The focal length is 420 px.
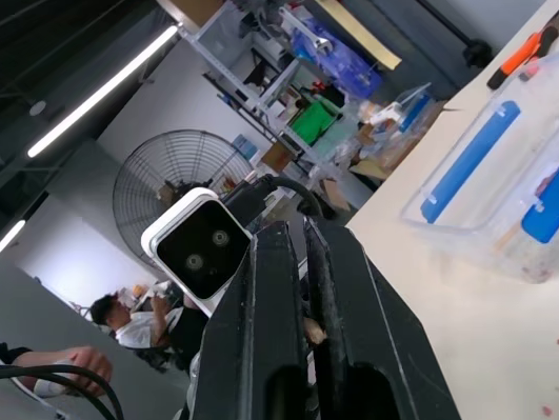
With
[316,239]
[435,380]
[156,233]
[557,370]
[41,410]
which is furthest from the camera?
[41,410]

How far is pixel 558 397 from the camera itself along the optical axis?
0.240 meters

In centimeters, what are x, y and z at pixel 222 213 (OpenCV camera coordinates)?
(-2.9, 0.1, 21.4)

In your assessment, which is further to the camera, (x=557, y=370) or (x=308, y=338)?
(x=557, y=370)

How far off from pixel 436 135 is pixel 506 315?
469 millimetres

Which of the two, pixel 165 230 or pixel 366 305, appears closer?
pixel 366 305

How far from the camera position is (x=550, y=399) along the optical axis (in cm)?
24.3

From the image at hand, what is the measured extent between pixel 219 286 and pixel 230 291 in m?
0.141

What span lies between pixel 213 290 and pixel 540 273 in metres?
0.253

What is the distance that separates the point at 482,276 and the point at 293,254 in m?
0.342

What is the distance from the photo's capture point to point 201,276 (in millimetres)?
206

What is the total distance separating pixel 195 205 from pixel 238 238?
0.028 metres

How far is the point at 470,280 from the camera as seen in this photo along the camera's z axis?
37.7 cm

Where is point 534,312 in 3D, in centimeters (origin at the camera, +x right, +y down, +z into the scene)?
(18.1, 7.2, 29.6)

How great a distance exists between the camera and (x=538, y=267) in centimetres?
31.8

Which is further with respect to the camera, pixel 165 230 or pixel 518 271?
pixel 518 271

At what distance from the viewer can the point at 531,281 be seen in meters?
0.316

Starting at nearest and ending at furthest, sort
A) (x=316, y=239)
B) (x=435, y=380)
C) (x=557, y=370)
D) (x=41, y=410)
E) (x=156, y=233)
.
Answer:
(x=435, y=380) → (x=316, y=239) → (x=156, y=233) → (x=557, y=370) → (x=41, y=410)

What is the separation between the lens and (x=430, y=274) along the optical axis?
0.445m

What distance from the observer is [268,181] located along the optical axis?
0.761ft

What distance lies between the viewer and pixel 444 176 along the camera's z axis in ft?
1.412

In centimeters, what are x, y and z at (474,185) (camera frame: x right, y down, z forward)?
(20.6, -2.6, 44.1)

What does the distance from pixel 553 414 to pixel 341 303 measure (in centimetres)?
24.3
